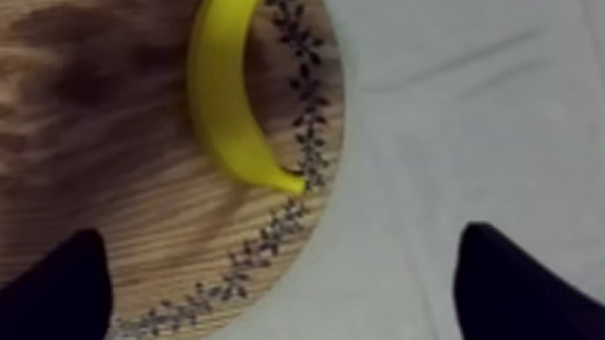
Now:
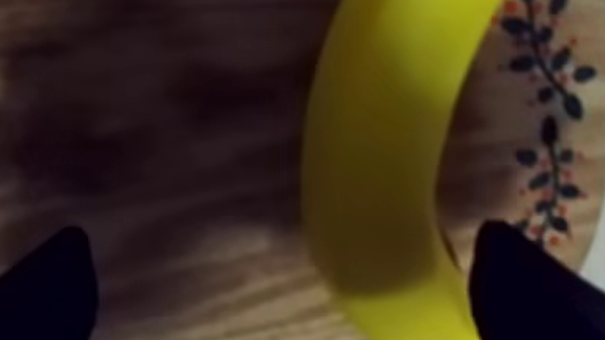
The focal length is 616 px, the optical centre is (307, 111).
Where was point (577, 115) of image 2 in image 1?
[318, 62]
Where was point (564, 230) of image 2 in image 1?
[324, 123]
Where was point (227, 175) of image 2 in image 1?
[154, 96]
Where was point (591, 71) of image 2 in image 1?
[321, 41]
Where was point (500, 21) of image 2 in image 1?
[272, 20]
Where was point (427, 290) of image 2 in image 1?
[246, 132]
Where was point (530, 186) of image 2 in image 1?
[300, 99]
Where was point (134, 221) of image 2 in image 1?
[111, 121]
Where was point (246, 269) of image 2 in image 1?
[164, 147]
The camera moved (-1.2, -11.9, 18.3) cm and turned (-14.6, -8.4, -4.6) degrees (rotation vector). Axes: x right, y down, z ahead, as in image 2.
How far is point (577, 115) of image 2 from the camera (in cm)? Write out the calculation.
In image 1: (318, 62)
Lens distortion: too large to triangulate
Estimated depth ≈ 16.2 cm
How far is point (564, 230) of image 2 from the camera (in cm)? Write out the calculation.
In image 1: (324, 123)
Lens distortion: too large to triangulate
Estimated depth ≈ 17.3 cm
